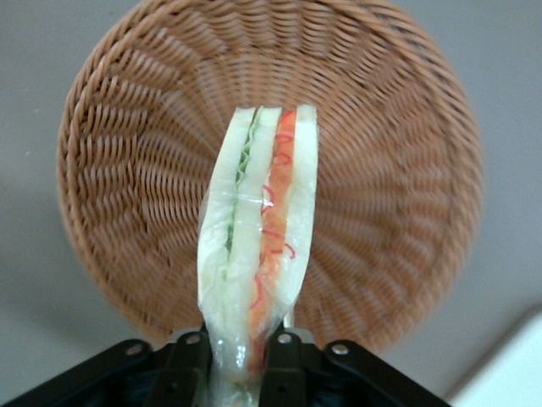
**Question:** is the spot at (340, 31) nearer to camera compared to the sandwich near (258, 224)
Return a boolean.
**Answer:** False

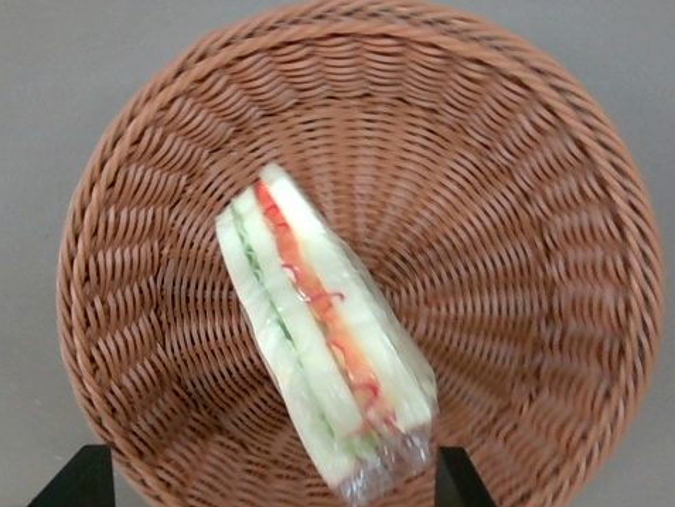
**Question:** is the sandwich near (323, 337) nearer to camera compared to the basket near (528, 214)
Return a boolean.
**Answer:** True

